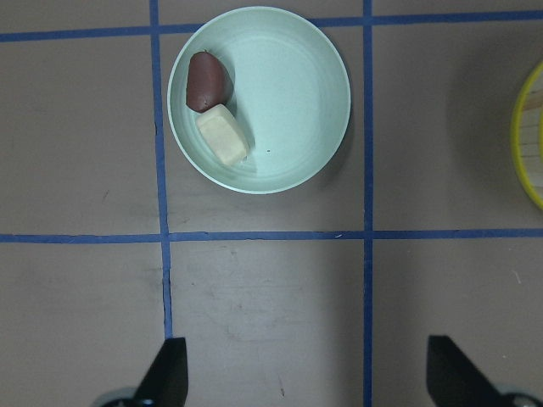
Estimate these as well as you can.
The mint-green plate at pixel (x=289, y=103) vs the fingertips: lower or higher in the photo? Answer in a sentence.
In the photo, the mint-green plate at pixel (x=289, y=103) appears higher than the fingertips.
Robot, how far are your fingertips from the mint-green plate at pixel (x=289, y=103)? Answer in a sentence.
From the fingertips, the distance to the mint-green plate comes to 33.3 cm.
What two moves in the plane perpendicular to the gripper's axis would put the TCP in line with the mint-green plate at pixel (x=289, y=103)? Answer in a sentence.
To line the gripper up with the mint-green plate at pixel (x=289, y=103) in its own frame, it should move 0.6 cm right and 14.1 cm up.
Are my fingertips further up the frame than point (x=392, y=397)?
Yes.
